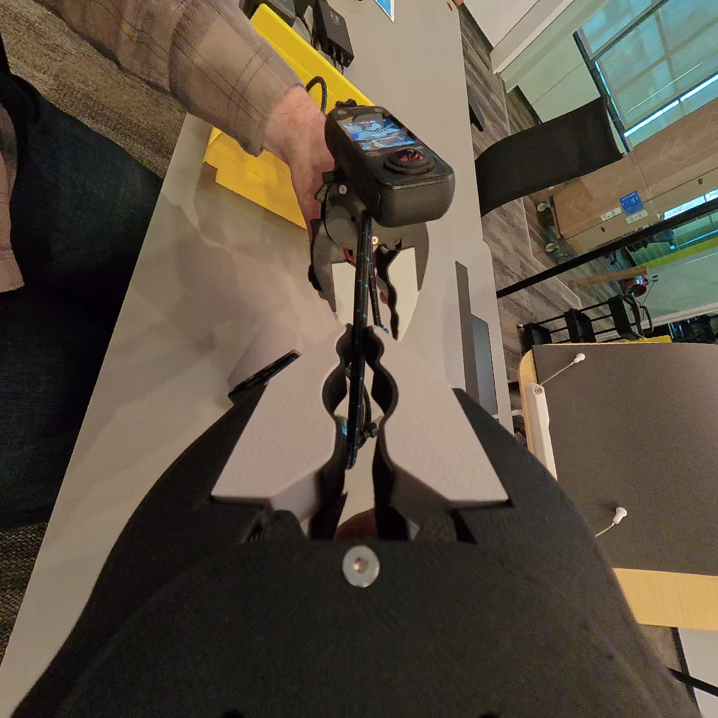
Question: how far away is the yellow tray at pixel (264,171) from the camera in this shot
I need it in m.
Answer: 0.361m

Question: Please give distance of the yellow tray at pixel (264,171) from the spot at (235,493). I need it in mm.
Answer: 400mm

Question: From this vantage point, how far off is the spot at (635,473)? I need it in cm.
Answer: 38.7cm

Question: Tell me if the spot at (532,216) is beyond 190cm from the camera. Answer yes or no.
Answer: yes

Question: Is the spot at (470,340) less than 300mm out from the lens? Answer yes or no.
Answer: no

